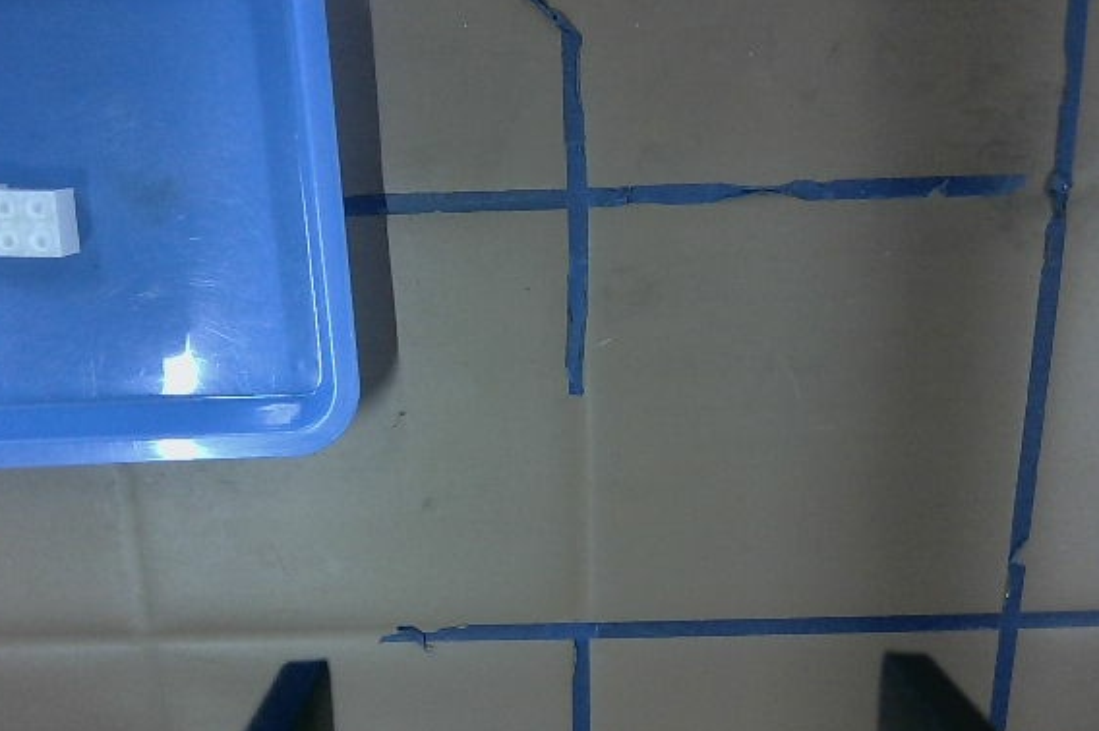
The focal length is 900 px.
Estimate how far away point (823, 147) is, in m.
0.436
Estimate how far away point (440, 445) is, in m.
0.477
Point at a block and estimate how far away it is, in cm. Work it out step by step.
Pixel: (33, 221)
Endpoints: (33, 190), (33, 256)
Size in the image = 256 - 190 = 66 px
Physical size ≈ 3.1 cm
Distance = focal length · physical size / size in the image = 900 · 3.1 / 66 = 42.3 cm
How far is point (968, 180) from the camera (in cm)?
43.9
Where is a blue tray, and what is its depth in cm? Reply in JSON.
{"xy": [118, 43], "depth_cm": 42.8}
